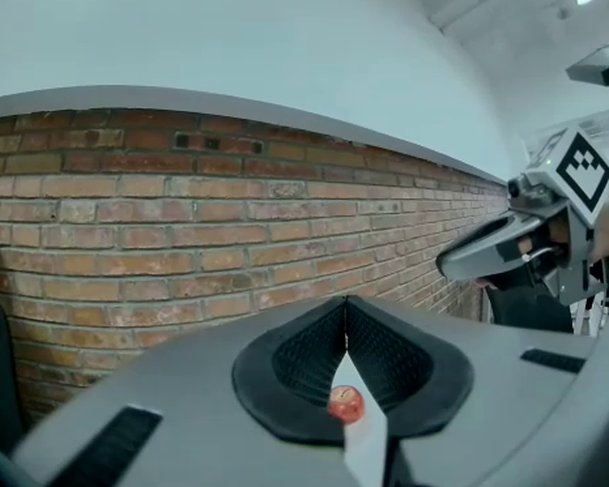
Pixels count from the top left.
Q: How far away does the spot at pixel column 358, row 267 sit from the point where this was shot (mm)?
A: 652
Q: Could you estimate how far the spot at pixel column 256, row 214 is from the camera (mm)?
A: 515
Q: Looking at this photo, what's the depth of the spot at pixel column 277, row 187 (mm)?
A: 531
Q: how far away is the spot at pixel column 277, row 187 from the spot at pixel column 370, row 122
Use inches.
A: 13.2
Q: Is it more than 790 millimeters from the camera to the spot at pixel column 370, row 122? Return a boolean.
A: false
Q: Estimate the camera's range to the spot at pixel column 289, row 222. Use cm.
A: 55.2
